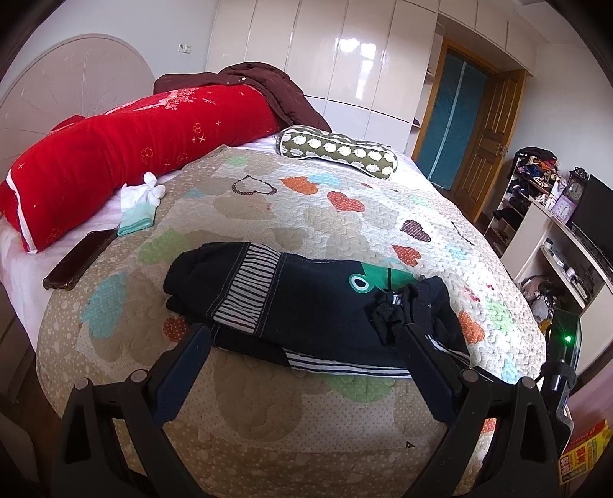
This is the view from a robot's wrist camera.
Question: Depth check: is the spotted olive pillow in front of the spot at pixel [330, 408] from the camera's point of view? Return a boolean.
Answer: False

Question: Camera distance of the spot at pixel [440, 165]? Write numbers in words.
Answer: Two thousand seven hundred nineteen millimetres.

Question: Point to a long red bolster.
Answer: [127, 146]

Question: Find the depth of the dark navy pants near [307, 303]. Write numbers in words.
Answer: Two hundred forty-eight millimetres.

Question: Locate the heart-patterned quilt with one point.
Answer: [307, 199]

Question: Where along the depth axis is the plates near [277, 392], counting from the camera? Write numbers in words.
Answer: No plates in this image.

